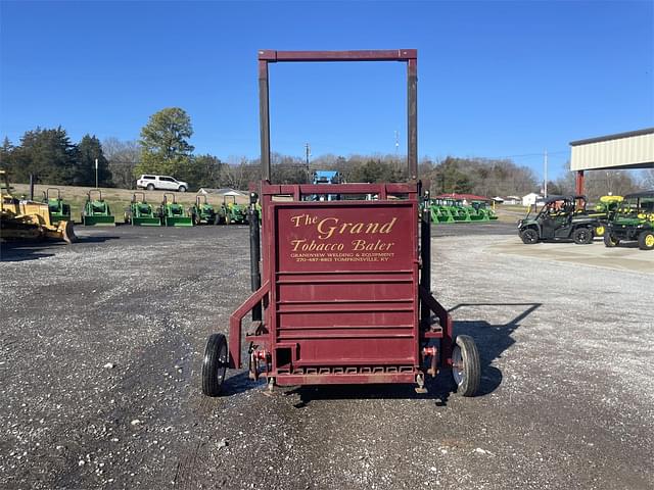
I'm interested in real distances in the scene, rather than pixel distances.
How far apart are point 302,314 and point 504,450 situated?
5.88 ft

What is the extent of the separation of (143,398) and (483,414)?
288 centimetres

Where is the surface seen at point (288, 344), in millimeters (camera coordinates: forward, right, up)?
(4168, -313, -813)

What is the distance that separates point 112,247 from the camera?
707 inches

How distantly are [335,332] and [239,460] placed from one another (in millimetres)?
1272

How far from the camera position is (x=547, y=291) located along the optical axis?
1007cm

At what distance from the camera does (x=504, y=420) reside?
3998 mm

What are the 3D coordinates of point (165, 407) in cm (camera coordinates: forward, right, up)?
(425, -135, -136)

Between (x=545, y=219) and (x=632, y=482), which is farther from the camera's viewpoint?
(x=545, y=219)

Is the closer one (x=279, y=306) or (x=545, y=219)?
(x=279, y=306)

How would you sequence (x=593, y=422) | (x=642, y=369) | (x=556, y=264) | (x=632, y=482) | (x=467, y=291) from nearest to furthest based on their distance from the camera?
1. (x=632, y=482)
2. (x=593, y=422)
3. (x=642, y=369)
4. (x=467, y=291)
5. (x=556, y=264)

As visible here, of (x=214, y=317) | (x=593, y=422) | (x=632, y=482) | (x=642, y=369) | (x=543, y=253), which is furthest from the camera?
(x=543, y=253)

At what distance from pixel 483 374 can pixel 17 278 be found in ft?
33.5

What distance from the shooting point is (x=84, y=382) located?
15.8 feet

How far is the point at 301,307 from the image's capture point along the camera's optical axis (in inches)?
166

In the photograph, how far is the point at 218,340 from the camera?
451cm

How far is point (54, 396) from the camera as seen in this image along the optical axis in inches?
175

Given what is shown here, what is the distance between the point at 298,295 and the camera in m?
4.21

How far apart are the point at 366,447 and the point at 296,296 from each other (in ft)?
4.26

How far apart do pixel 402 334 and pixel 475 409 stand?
872 mm

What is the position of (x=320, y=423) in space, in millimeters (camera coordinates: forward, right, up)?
(3959, -51, -1382)

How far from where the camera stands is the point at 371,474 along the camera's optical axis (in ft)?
10.5

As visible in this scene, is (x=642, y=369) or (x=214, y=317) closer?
(x=642, y=369)
